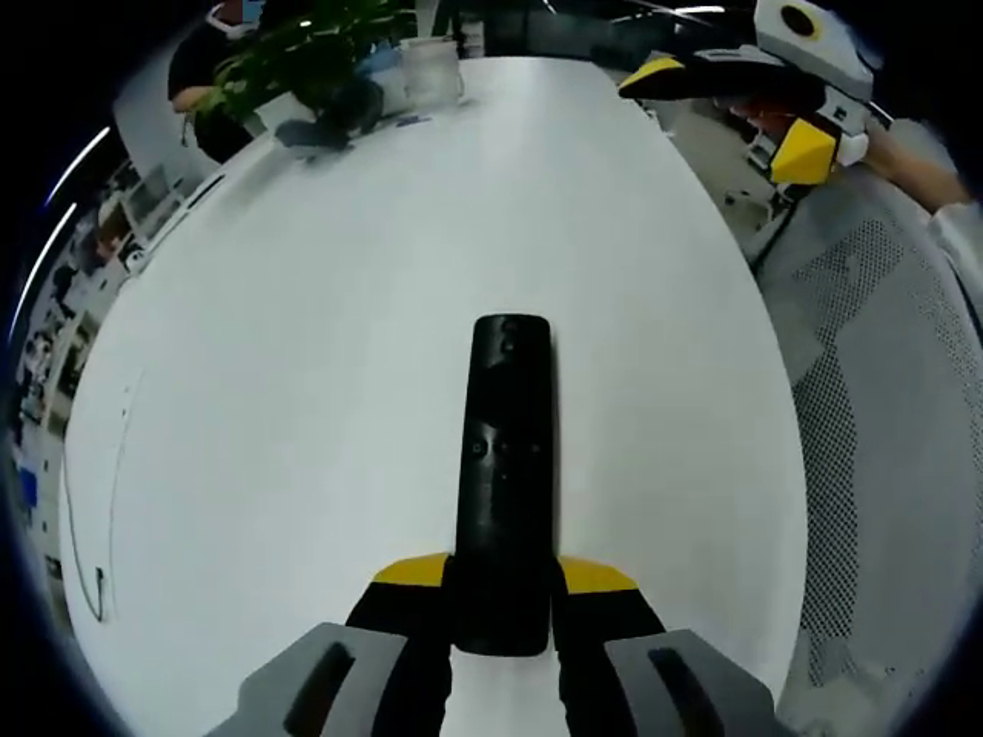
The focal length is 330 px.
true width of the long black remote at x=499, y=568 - 4 cm
